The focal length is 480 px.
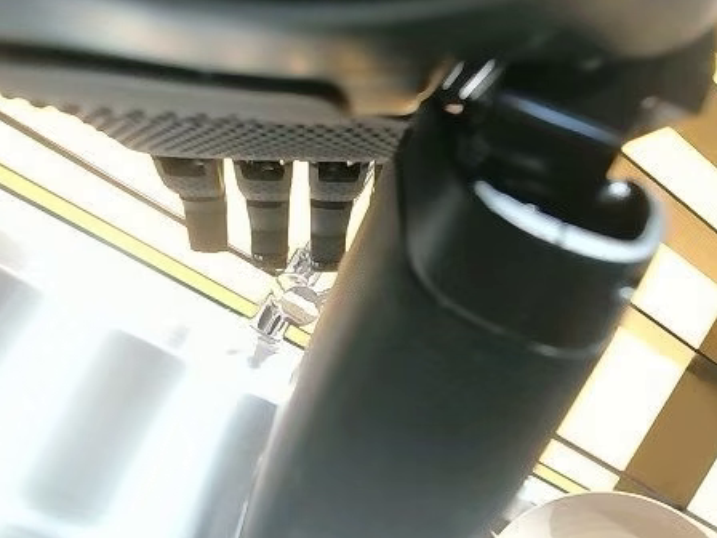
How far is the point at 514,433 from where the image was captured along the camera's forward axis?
6.4 cm

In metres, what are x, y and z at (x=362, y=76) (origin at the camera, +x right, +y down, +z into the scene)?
(0.000, -0.021, 0.055)

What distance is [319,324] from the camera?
73 mm

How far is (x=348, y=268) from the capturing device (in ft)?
0.22

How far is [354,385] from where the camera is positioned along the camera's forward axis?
2.57 inches

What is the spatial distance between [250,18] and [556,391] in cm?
5.4

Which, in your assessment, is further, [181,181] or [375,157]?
[181,181]

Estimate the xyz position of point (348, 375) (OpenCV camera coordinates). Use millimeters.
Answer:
(-2, 14, 66)

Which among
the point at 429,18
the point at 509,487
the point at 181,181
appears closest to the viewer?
the point at 429,18

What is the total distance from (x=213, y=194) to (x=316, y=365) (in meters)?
0.07

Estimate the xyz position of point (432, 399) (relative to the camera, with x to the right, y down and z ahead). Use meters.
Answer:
(0.009, 0.017, 0.062)

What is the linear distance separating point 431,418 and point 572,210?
0.03 metres

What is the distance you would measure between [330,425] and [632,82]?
0.181 ft

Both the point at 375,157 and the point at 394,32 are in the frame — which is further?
the point at 375,157

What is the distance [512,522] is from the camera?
472 millimetres

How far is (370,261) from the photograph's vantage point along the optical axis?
62 mm

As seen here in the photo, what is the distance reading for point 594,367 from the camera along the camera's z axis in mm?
63

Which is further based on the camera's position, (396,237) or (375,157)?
(375,157)

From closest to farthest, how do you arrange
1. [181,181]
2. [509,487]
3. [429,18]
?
[429,18] → [509,487] → [181,181]

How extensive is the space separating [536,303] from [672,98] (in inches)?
1.08

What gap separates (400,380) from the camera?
6.2cm

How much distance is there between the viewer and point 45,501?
17.04 inches
